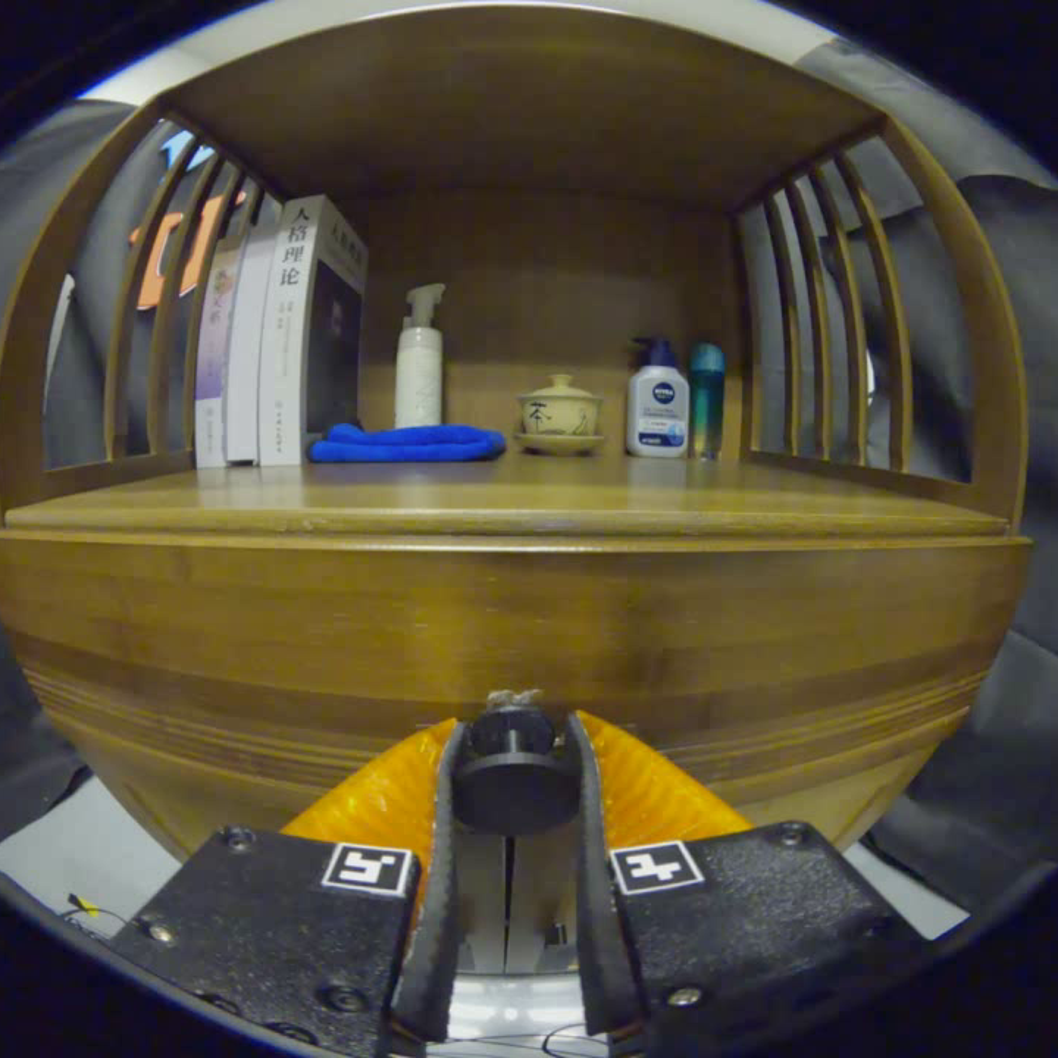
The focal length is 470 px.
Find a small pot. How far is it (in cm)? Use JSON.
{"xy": [559, 406], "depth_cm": 39.4}
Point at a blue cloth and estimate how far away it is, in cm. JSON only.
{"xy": [422, 443], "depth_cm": 33.9}
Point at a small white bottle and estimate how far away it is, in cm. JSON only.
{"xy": [422, 343], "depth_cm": 40.6}
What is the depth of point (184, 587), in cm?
13.2
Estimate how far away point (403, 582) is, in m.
0.134
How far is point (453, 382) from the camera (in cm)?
45.9
